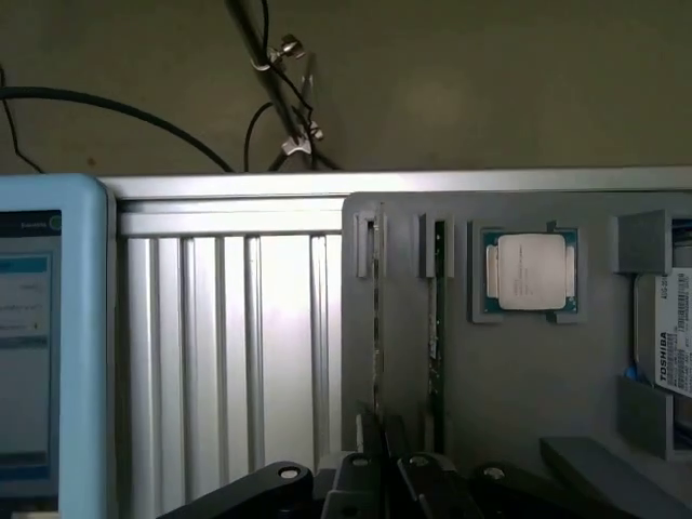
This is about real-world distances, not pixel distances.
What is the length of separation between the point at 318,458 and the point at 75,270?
0.174 metres

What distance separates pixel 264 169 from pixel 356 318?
913mm

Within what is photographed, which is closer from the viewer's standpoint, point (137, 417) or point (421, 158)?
point (137, 417)

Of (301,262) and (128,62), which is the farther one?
(128,62)

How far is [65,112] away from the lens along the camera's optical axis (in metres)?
1.110

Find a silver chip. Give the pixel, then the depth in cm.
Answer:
(530, 271), 23.4 cm

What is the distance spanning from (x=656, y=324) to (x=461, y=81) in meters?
1.040

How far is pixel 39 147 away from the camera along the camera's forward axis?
110.7cm

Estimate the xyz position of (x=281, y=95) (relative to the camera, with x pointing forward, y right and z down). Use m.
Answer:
(0.517, -0.077, -0.206)

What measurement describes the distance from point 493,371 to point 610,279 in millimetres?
88

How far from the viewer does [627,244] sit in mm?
238

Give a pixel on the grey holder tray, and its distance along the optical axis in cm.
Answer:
(519,378), 24.7 cm

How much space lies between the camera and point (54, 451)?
0.719 ft

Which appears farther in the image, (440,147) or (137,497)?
(440,147)

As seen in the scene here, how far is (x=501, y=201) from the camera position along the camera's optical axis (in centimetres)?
24.8

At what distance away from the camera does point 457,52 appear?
111.8 cm

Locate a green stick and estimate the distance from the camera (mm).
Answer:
(435, 325), 235 mm

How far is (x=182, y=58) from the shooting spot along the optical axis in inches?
43.92

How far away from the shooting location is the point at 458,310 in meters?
0.247

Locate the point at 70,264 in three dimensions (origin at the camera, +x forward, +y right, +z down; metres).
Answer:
(0.222, -0.144, 0.000)
